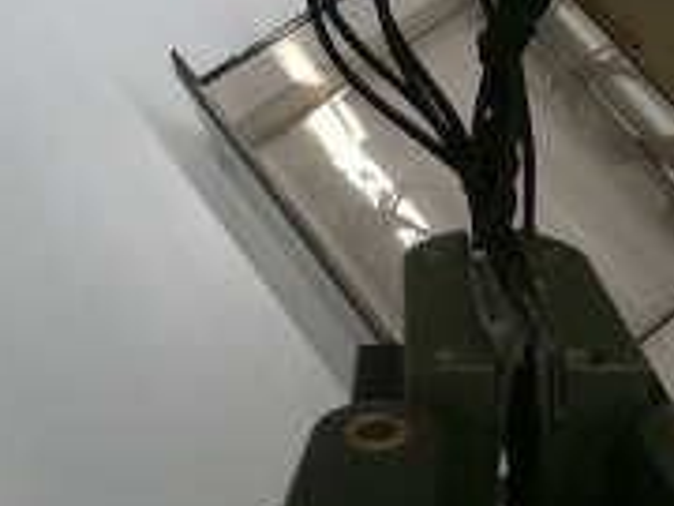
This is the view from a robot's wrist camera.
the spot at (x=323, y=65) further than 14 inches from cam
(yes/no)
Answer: No.
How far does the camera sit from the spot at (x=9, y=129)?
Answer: Along the camera's viewing axis, the spot at (x=9, y=129) is 0.165 meters out.
